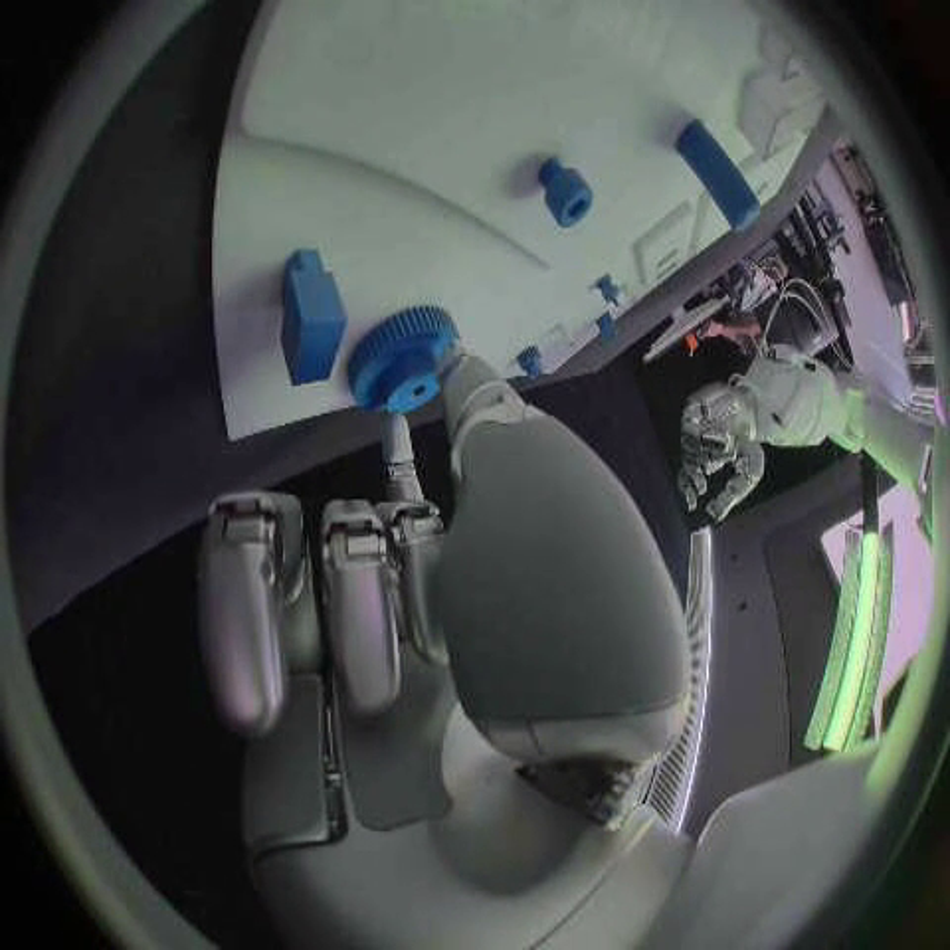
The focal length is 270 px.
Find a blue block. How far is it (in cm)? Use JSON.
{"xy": [315, 317], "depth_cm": 5.3}
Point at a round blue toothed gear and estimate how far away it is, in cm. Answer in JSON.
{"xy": [394, 367], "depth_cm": 10.9}
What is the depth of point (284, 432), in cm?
13.8
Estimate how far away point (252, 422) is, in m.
0.104
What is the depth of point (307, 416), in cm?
13.0
